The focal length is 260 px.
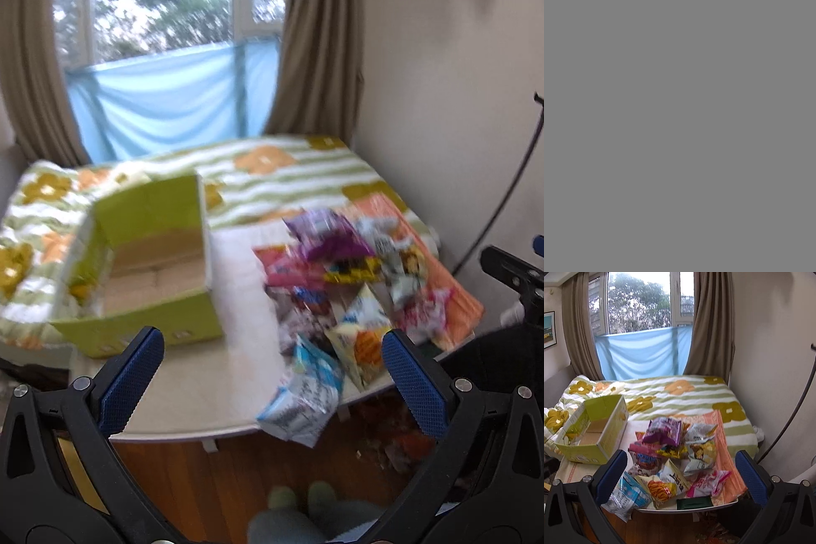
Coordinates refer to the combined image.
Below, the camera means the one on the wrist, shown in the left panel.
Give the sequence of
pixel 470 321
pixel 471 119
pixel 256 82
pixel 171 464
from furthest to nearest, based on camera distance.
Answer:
1. pixel 256 82
2. pixel 171 464
3. pixel 471 119
4. pixel 470 321

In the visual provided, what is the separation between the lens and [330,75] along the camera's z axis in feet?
3.793

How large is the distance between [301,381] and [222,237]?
395 millimetres

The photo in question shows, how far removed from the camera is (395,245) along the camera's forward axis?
18.30 inches

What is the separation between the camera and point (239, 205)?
0.968 m

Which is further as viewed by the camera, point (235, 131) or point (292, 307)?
point (235, 131)

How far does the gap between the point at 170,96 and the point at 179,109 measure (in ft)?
0.349

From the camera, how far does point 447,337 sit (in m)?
0.357

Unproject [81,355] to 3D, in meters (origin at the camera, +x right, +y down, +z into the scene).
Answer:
(-0.342, 0.154, 0.352)

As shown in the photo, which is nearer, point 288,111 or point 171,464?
point 171,464

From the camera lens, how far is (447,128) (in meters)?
0.697

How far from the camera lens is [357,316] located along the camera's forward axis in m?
0.357

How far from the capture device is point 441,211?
0.837 metres

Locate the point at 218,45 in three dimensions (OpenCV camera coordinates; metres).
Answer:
(-0.320, -1.293, 1.028)

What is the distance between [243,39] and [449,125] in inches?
47.36

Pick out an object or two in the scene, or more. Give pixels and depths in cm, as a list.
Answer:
- pale blue packet (308, 398): 26.7 cm
- green cardboard box (149, 268): 51.4 cm

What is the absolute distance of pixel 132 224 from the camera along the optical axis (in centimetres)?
52.9

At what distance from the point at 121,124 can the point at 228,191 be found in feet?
3.100
